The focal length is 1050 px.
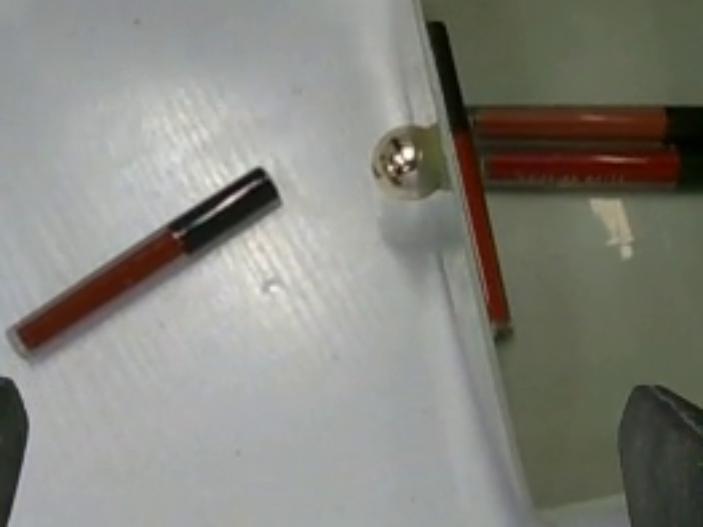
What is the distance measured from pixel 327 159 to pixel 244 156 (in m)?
0.029

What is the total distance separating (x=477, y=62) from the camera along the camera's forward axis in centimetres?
35.6

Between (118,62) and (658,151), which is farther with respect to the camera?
(118,62)

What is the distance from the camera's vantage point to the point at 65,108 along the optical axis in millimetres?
374

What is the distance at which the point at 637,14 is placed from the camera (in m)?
0.359

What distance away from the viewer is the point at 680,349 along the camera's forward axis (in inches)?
13.11

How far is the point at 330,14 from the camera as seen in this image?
38.1 centimetres

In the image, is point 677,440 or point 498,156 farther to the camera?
point 498,156

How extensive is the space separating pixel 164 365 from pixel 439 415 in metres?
0.096

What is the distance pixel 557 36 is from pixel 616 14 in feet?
0.070

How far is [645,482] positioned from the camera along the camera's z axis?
0.137m

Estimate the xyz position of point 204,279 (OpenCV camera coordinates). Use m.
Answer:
(-0.051, 0.006, 0.365)

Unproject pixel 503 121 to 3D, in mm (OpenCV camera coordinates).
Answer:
(50, -46, 345)

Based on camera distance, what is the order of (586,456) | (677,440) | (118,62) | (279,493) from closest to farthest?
(677,440)
(586,456)
(279,493)
(118,62)

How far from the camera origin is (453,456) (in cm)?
35.7

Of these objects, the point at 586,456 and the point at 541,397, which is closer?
the point at 586,456

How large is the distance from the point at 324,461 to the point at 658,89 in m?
0.170

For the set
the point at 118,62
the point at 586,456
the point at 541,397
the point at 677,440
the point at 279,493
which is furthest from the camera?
the point at 118,62

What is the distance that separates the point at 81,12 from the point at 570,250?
0.635 ft

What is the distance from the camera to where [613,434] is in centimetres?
30.4

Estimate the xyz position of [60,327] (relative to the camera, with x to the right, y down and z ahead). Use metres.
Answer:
(-0.099, 0.022, 0.356)

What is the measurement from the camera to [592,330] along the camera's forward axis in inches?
13.49

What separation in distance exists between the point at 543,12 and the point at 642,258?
9.0 centimetres
